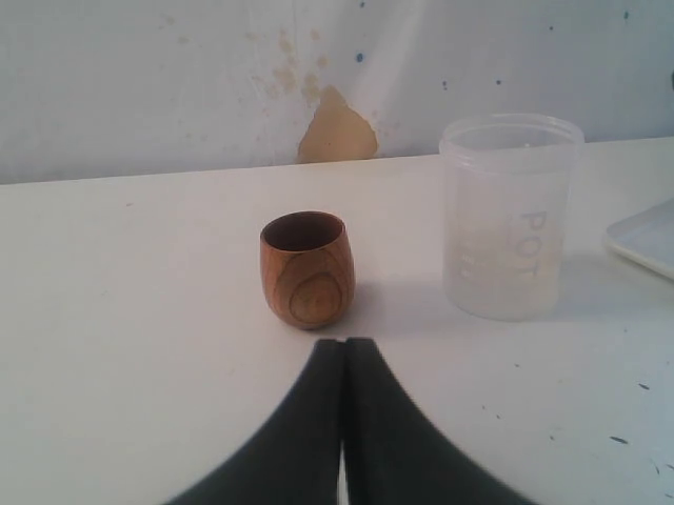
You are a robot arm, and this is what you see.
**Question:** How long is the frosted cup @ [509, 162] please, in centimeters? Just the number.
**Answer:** 16.2

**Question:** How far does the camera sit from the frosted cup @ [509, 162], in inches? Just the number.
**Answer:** 13.7

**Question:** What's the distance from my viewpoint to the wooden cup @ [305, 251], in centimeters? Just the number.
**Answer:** 36.9

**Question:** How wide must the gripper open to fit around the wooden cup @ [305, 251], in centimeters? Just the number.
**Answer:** 6.9

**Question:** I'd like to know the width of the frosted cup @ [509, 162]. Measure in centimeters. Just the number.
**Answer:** 8.3

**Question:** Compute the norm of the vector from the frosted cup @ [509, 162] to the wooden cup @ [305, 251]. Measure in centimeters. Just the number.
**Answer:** 15.1

